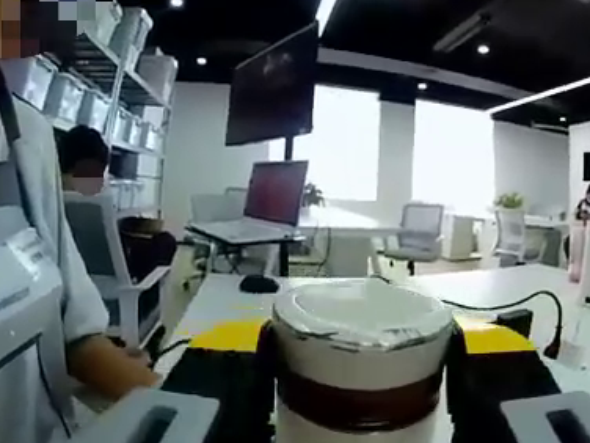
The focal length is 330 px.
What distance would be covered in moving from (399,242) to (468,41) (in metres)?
2.565

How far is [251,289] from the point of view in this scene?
30.89 inches

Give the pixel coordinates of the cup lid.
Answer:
(360, 318)

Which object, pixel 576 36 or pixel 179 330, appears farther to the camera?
pixel 576 36

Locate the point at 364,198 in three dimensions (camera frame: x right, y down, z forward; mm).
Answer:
(1015, -329, 4746)

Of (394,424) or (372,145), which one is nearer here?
(394,424)

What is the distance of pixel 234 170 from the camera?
15.230 ft

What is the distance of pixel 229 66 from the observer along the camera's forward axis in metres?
4.463

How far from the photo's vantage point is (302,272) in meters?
3.130

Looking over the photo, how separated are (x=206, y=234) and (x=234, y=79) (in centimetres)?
73.5

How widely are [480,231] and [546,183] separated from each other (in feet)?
6.659

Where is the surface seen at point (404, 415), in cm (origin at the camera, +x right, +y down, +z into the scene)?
(3.0, 6.2, 8.6)

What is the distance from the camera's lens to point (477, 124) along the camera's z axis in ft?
16.148

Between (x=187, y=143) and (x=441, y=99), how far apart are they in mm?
4125

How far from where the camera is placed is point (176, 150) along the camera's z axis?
4.559 m

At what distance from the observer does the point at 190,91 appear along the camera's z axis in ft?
14.984

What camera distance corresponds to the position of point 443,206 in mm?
3125

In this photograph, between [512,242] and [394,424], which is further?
[512,242]
